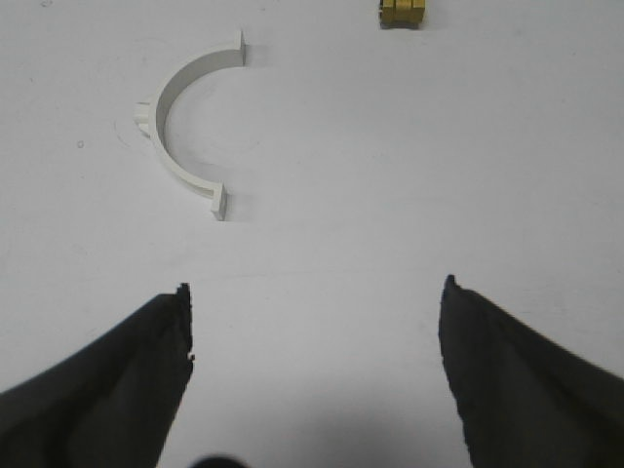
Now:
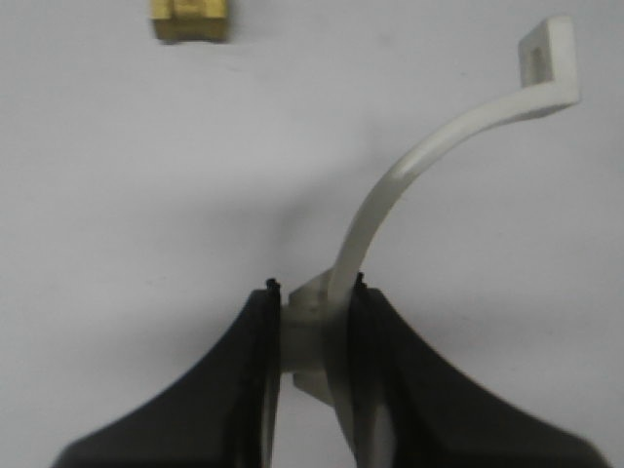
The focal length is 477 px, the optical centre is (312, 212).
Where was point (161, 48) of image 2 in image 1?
[380, 32]
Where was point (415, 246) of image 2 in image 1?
[548, 149]
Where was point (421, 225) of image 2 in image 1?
[551, 137]
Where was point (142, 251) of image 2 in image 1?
[364, 137]
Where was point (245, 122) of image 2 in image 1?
[430, 71]
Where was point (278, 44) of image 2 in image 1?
[451, 31]
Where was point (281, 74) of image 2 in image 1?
[452, 47]
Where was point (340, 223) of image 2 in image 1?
[493, 132]
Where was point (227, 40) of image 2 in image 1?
[420, 28]
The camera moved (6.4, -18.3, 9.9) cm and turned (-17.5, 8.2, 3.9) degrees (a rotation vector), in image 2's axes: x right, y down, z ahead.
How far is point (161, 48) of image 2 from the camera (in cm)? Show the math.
In image 1: (380, 32)
Lens distortion: small
With the camera's turn undone = (380, 32) rotated by (17.5, -8.2, -3.9) degrees = (297, -163)
Parallax in y = -163 - 48 = -211 px
Pixels from centre = -163 - 212 = -375 px
Depth = (focal length · move down - pixels from centre · move ahead) / parallax = (477 · (-18.3) - (-375) · 9.9) / (-211) = (-8729.1 - (-3712.5)) / (-211) = -5016.6 / (-211) = 23.8 cm
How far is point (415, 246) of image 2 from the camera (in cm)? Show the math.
In image 1: (548, 149)
Lens distortion: small
With the camera's turn undone = (548, 149) rotated by (17.5, -8.2, -3.9) degrees = (476, -17)
Parallax in y = -17 - 246 = -263 px
Pixels from centre = -17 - 212 = -229 px
Depth = (focal length · move down - pixels from centre · move ahead) / parallax = (477 · (-18.3) - (-229) · 9.9) / (-263) = (-8729.1 - (-2267.1)) / (-263) = -6462 / (-263) = 24.6 cm
